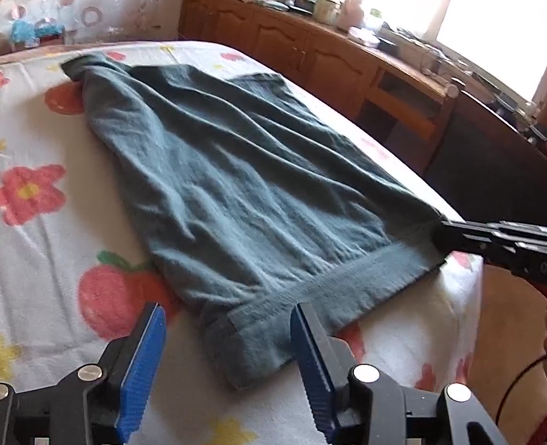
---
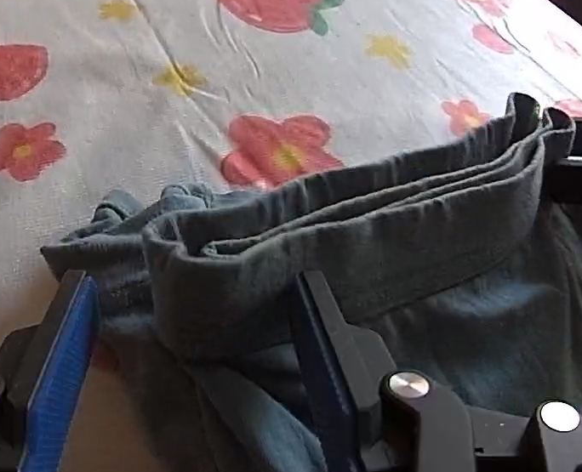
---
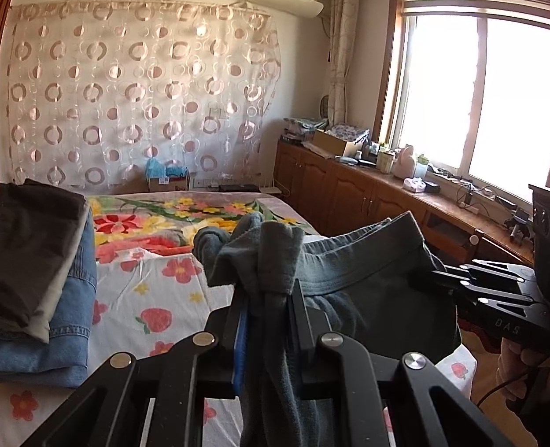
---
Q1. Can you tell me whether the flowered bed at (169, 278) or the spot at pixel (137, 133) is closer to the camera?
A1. Of the two, the flowered bed at (169, 278) and the spot at pixel (137, 133), the one nearest the camera is the flowered bed at (169, 278).

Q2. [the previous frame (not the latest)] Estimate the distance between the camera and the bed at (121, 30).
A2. The distance from the camera to the bed at (121, 30) comes out to 24.3 cm.

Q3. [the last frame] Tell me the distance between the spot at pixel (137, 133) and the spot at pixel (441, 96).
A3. The 3D distance between the spot at pixel (137, 133) and the spot at pixel (441, 96) comes to 218.0 cm.

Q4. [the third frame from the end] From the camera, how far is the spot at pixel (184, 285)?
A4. The distance from the camera to the spot at pixel (184, 285) comes out to 13.8 cm.

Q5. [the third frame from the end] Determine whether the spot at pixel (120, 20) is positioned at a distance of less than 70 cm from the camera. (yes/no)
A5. No

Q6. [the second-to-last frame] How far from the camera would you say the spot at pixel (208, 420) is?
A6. Measured from the camera, the spot at pixel (208, 420) is 12.9 cm away.

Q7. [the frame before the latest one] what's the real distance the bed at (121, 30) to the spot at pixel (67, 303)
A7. Straight-line distance, the bed at (121, 30) to the spot at pixel (67, 303): 19.1 cm.

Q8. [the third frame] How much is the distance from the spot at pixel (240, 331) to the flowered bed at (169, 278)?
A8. The flowered bed at (169, 278) lies at a distance from the spot at pixel (240, 331) of about 36.7 cm.

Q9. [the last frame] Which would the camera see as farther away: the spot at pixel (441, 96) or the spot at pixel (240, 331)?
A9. In terms of distance to the camera, between the spot at pixel (441, 96) and the spot at pixel (240, 331) the larger belongs to the spot at pixel (441, 96).

